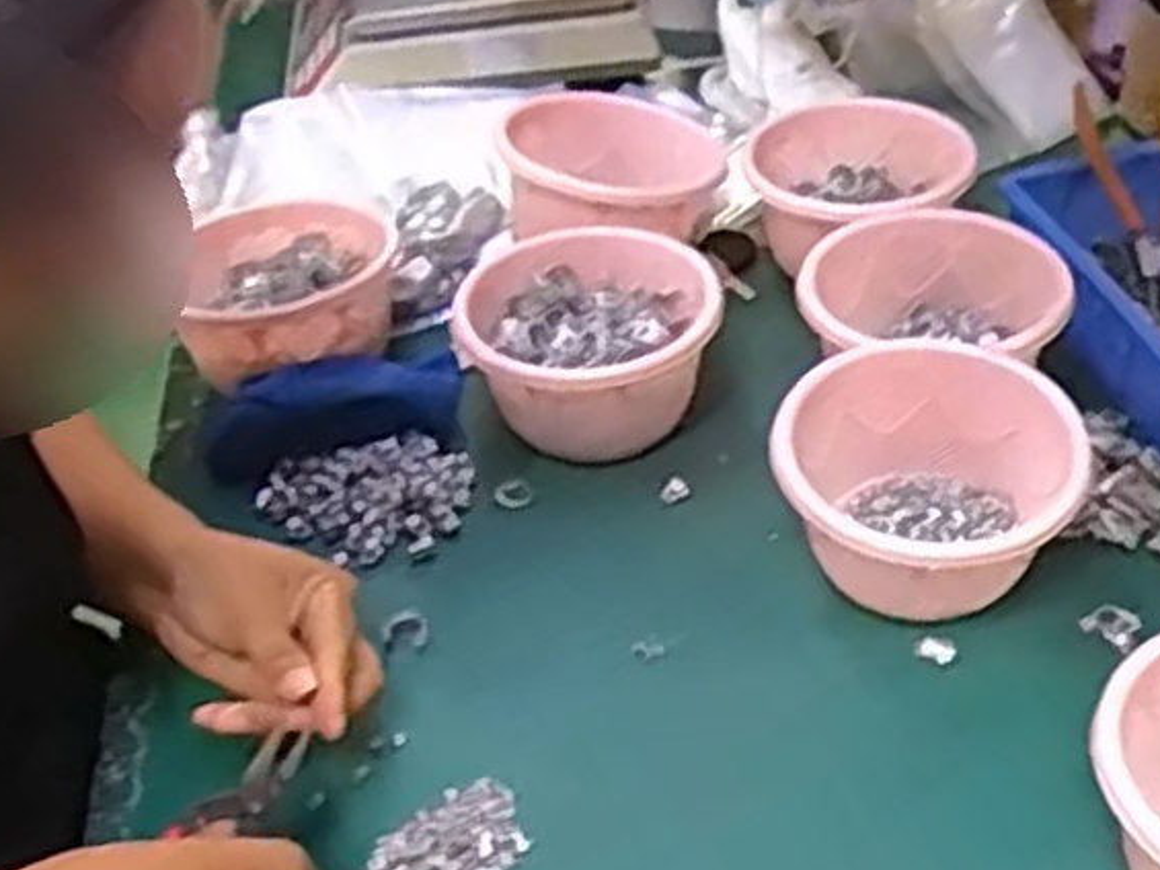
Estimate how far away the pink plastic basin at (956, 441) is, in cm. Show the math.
Endpoints: (770, 468), (1091, 468)
Actual size: about 16.1 cm
Size in pixels = 1091 - 770 = 321 px
Focal length: about 1410 px
Depth = focal length * actual size / size in pixels = 1410 * 16.1 / 321 = 70.7 cm
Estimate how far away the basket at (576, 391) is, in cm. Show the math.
Endpoints: (450, 320), (723, 320)
Actual size: about 16.0 cm
Size in pixels = 723 - 450 = 273 px
Depth = focal length * actual size / size in pixels = 1410 * 16.0 / 273 = 82.6 cm
